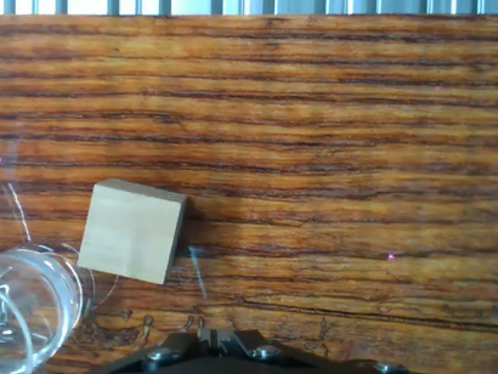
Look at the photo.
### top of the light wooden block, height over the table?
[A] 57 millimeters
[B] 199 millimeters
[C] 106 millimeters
A

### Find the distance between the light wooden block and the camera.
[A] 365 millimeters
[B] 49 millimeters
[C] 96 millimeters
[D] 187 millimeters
A

